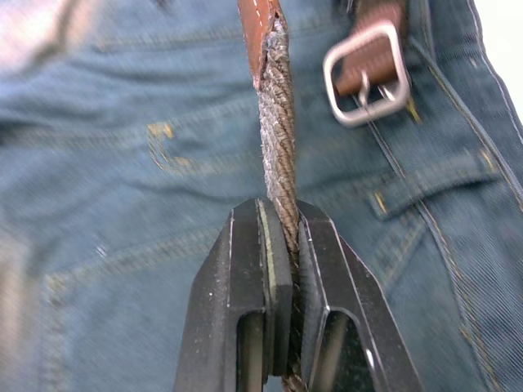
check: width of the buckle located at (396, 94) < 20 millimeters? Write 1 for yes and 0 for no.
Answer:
0
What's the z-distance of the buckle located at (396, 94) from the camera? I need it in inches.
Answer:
6.8 inches
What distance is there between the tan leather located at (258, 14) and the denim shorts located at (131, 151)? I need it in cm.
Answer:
16.3 centimeters
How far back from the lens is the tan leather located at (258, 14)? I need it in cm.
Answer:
10.3 centimeters
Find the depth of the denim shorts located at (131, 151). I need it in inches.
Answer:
9.2 inches
